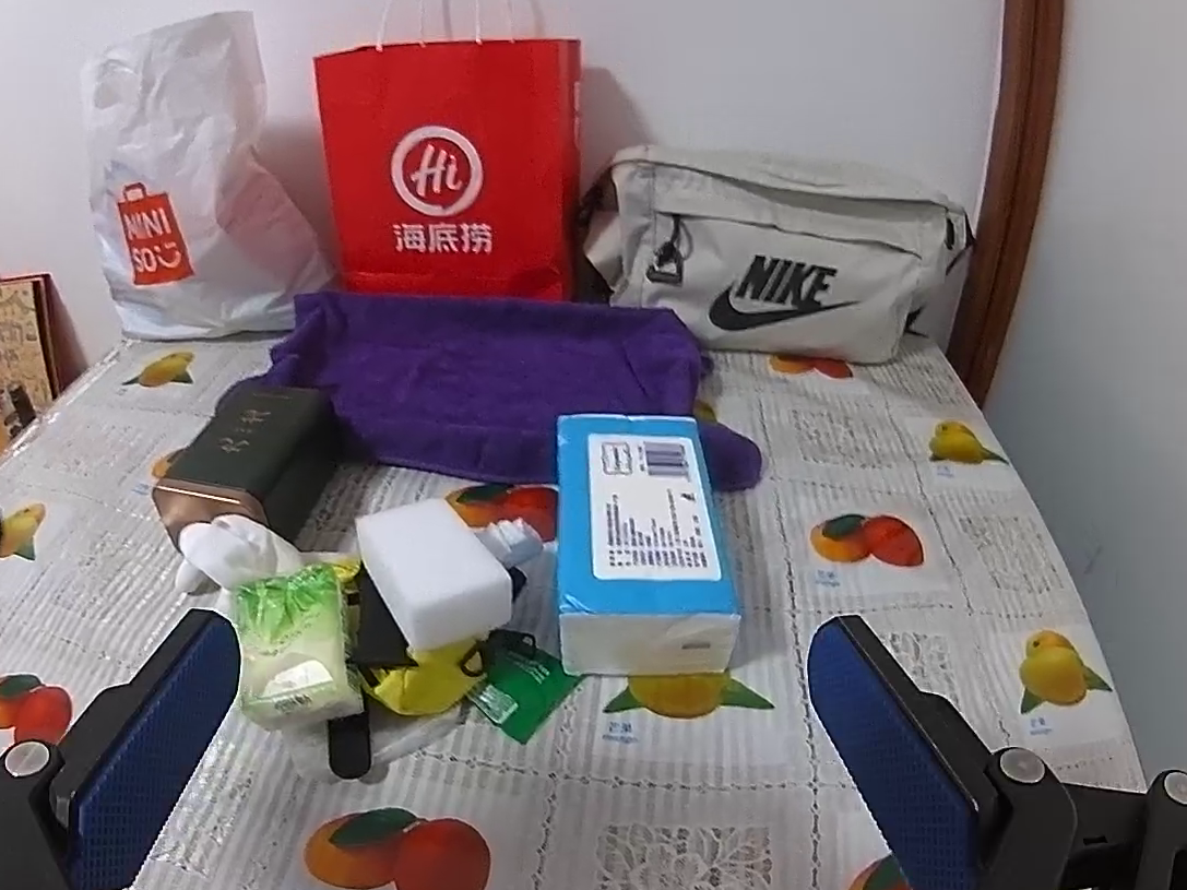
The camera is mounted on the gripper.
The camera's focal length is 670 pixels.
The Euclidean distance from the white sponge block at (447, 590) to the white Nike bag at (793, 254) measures 44.3 cm.
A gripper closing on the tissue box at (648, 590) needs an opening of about 8.5 cm.
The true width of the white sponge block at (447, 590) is 5.2 cm.
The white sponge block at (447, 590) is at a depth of 29.0 cm.
